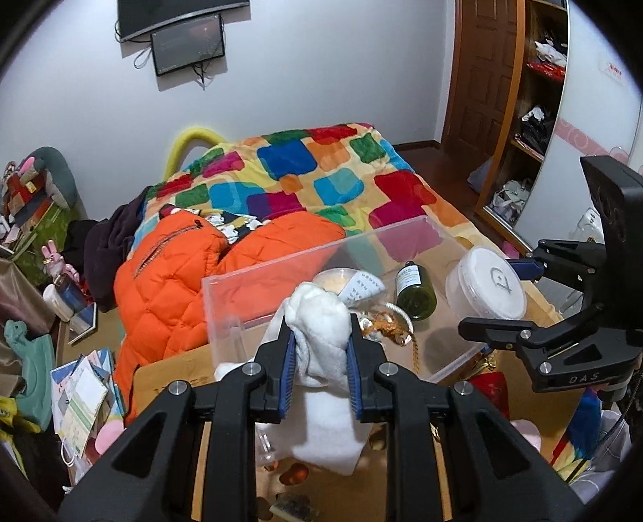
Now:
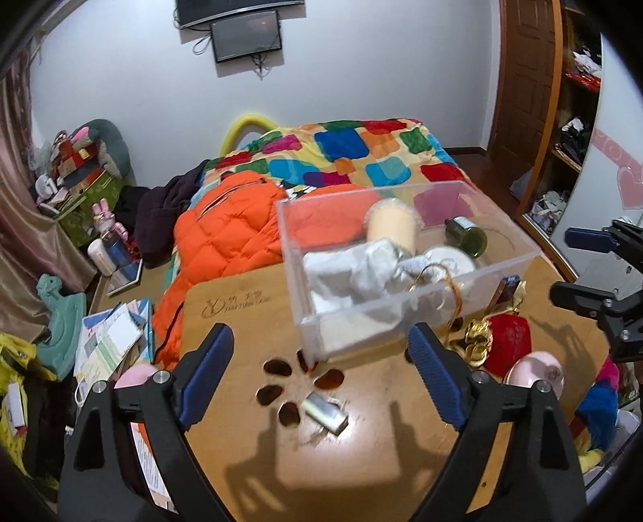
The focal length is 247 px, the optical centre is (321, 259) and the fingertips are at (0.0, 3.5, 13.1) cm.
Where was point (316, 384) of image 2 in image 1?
[281, 480]
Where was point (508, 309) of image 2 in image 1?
[484, 365]
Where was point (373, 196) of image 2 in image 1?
[311, 256]
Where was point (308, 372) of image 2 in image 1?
[271, 470]
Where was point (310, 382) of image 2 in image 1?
[275, 479]
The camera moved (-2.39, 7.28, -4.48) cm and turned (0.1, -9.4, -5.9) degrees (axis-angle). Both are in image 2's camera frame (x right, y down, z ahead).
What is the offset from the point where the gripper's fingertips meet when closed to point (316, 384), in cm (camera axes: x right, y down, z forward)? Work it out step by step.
Same point in image 1: (281, 480)
Lens distortion: too large to triangulate
Depth by eye: about 19.0 cm
Right of the camera: about -0.5 cm
Down from the camera: about 10.6 cm
Offset = (right, down, depth) - fingertips = (-0.5, 10.6, 19.0) - (0.0, 3.5, 13.1) = (-0.5, 7.1, 5.9) cm
If I closed now, would that point be between the fingertips? no
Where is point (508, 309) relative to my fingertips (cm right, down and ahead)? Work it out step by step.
Same point in image 1: (484, 365)
Lens distortion: too large to triangulate
Depth by eye: about 21.6 cm
Right of the camera: about 21.1 cm
Down from the camera: about 5.7 cm
Offset = (right, down, depth) - fingertips = (21.1, 5.7, 21.6) - (0.0, 3.5, 13.1) = (21.1, 2.2, 8.5) cm
If I closed now, would that point be between the fingertips? no
